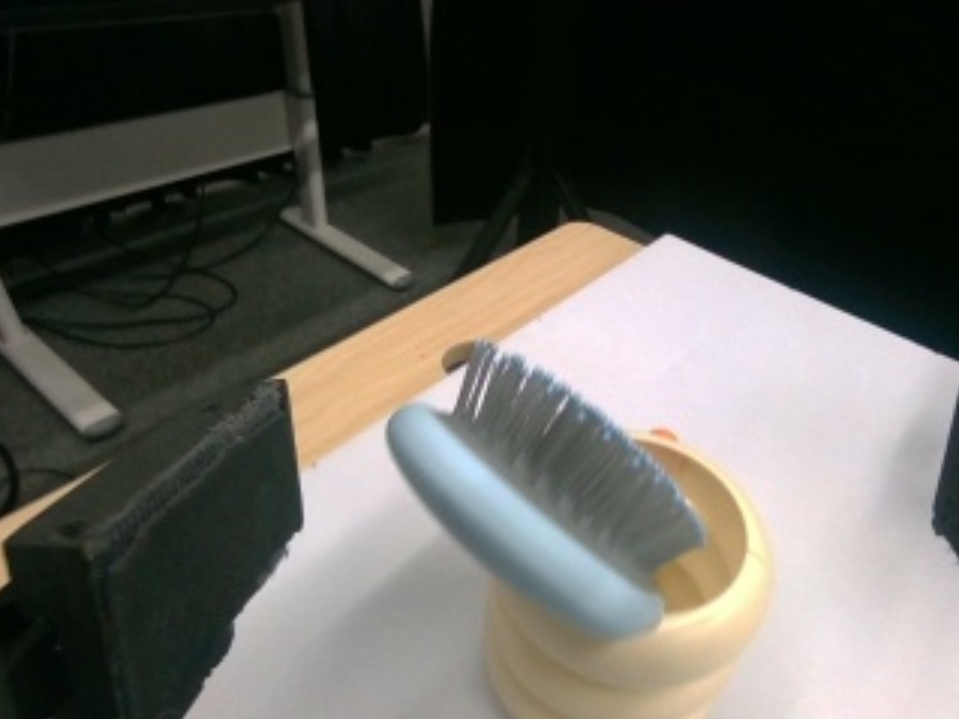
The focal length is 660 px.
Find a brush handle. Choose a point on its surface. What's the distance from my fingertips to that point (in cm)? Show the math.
Where the fingertips would meet: at (614, 404), depth ≈ 11.4 cm
Brush handle: at (518, 540), depth ≈ 11.5 cm
Ahead = object depth - fingertip depth = 11.5 - 11.4 = 0.1 cm
Right of the fingertips ≈ -1.7 cm
Down from the fingertips ≈ 2.4 cm
Distance = sqrt(ahead^2 + right^2 + down^2) = sqrt(0.1^2 + (-1.7)^2 + 2.4^2) = 2.9 cm
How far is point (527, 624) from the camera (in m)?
0.214
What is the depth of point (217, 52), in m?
1.489
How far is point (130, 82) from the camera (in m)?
1.385
